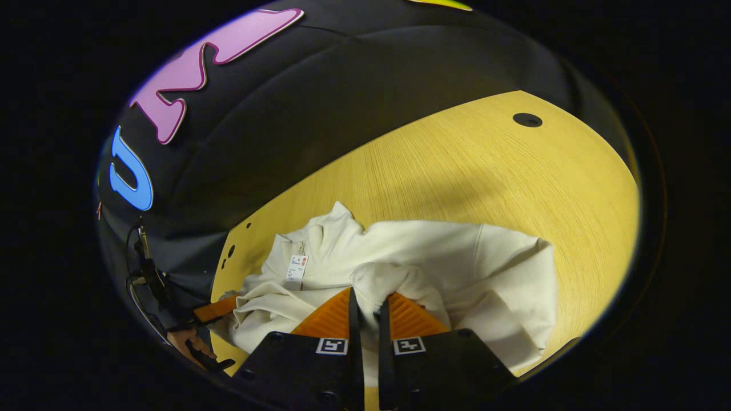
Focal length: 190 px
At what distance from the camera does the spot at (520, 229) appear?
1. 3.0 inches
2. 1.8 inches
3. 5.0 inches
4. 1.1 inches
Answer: 3. 5.0 inches
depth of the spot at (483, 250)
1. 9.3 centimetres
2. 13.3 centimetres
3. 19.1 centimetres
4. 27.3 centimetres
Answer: 2. 13.3 centimetres
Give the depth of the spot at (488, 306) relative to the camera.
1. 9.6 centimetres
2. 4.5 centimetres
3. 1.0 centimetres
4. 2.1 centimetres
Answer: 1. 9.6 centimetres
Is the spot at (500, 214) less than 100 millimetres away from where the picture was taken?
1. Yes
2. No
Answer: 2. No
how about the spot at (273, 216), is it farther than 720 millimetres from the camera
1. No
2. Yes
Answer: 1. No
